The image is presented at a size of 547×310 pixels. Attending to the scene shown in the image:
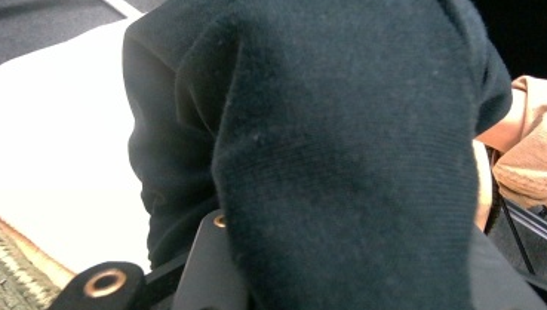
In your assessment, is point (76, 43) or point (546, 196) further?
point (76, 43)

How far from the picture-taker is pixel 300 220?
0.060 metres

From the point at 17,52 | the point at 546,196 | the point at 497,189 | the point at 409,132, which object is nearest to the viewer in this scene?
the point at 409,132

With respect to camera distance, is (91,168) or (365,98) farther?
(91,168)

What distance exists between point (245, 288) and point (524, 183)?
31.0 cm

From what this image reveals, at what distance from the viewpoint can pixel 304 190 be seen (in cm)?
6.1

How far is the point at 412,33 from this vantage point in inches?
2.53

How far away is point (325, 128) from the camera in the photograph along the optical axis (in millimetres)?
60

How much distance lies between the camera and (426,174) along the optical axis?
0.059m

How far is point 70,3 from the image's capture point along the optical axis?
5.211 ft

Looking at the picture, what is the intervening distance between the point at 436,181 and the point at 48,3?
6.547ft

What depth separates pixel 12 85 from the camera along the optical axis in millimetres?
394

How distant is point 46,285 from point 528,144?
1.358 ft

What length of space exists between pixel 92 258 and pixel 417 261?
313mm

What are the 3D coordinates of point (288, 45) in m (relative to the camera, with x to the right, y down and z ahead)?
(0.003, -0.022, 0.065)

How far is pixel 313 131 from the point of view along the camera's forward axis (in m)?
0.060

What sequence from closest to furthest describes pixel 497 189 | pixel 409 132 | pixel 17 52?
pixel 409 132
pixel 497 189
pixel 17 52

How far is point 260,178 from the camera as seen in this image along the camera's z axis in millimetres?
64

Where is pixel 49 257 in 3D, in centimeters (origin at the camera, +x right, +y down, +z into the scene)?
(-19.5, 9.0, 28.8)

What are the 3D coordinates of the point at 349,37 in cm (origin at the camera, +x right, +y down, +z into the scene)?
(1.5, -2.4, 6.4)

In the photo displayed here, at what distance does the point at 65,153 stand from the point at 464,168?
399 mm

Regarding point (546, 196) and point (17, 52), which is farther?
point (17, 52)

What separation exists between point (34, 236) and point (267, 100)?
1.070 feet
